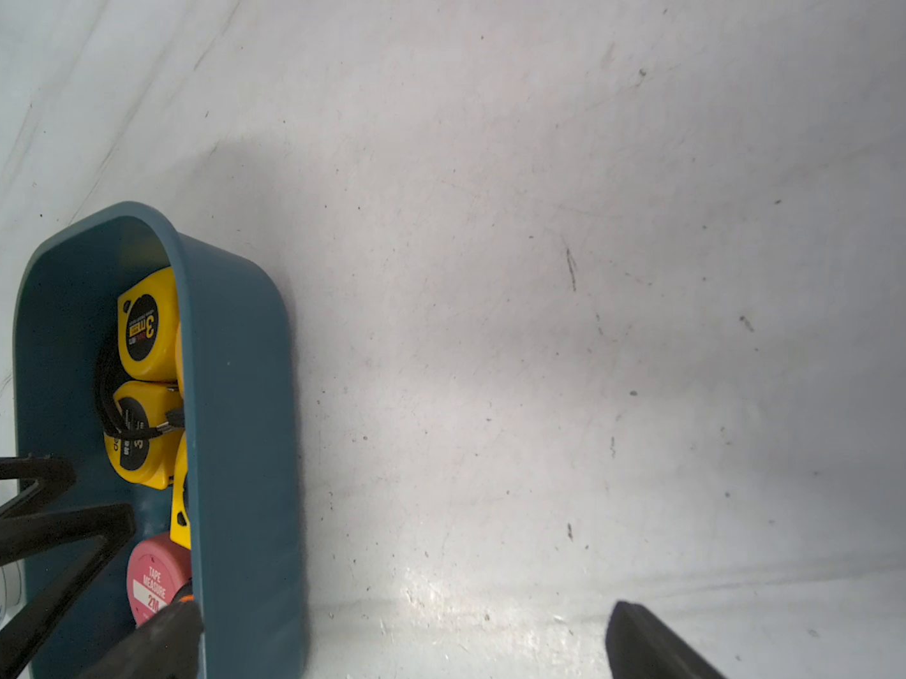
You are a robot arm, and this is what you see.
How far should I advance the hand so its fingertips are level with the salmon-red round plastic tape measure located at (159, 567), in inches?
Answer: 4.2 inches
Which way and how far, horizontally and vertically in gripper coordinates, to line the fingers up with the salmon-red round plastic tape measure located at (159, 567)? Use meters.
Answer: left 0.138 meters and down 0.105 meters
